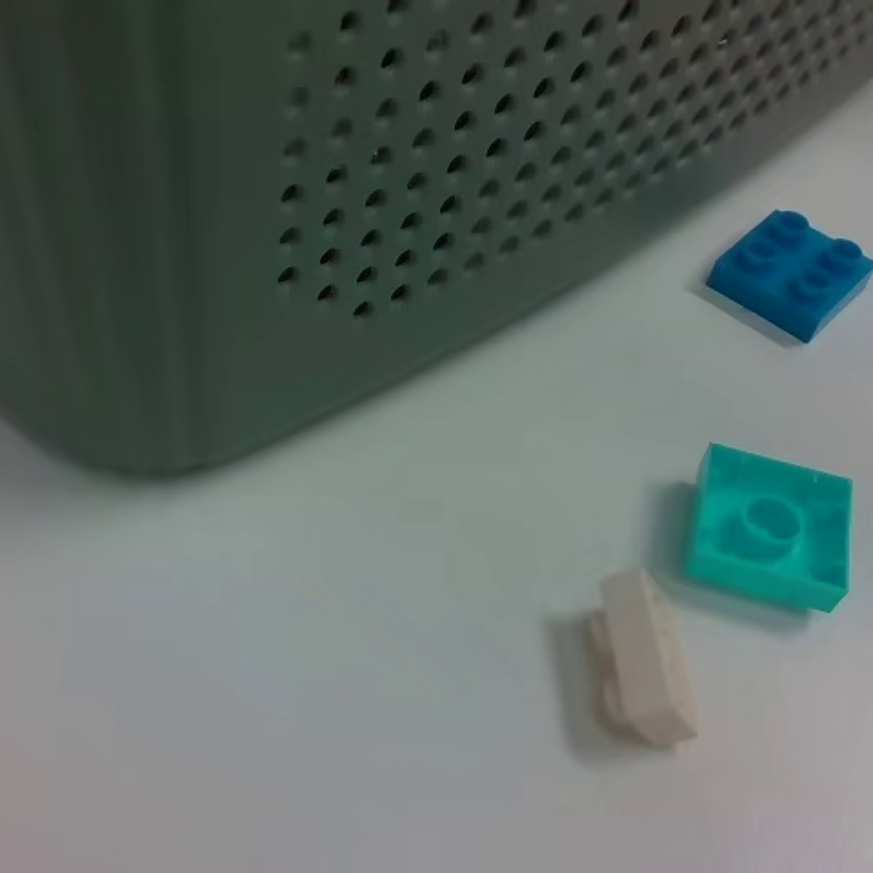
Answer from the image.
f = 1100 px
**From the camera's view, which of right or left makes the statement 'the blue block near [790, 273] lies to the ___ of the small white block near [648, 699]' untrue?**
left

**From the camera's view, which side of the blue block near [790, 273] faces away from the small white block near [648, 699], right or left, so a sideways reach there won't hit the small white block near [648, 699]?**
right

